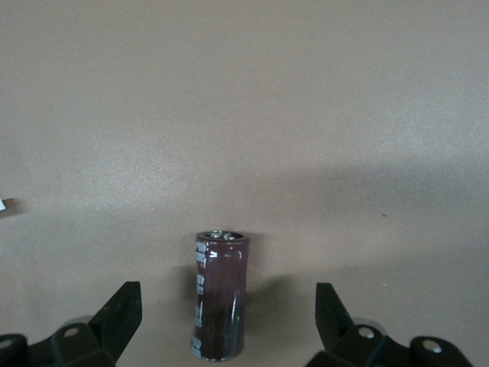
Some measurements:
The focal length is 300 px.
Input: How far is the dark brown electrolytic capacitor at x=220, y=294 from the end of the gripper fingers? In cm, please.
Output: 1.9
